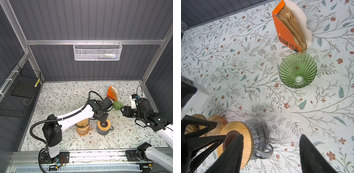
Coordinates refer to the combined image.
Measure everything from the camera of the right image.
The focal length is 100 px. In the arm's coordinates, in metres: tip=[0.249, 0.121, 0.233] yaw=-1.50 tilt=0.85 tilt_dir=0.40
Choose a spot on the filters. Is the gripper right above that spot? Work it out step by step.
Filters: at (293, 30)
Going straight down, the gripper lands at: (295, 125)
Offset right in the picture: about 0.026 m (measured parallel to the ground, though from here the point appears left of the landing spot)
Offset up in the picture: about 0.250 m
Picture right, in the arm's axes = (cos(yaw), sin(yaw)) = (cos(-1.50), sin(-1.50)) = (0.071, -0.997)
Picture up, in the arm's axes = (-sin(yaw), cos(yaw)) = (0.997, 0.071)
Move = offset right * picture right + offset up * picture up = 0.026 * (0.071, -0.997) + 0.250 * (0.997, 0.071) = (0.251, -0.008) m
Target = tip + move = (0.249, 0.121) + (0.251, -0.008) = (0.500, 0.113) m
Distance to move = sqrt(0.251^2 + (-0.008)^2) = 0.251 m
Lined up (within 0.02 m)? 0.251 >= 0.02, so no
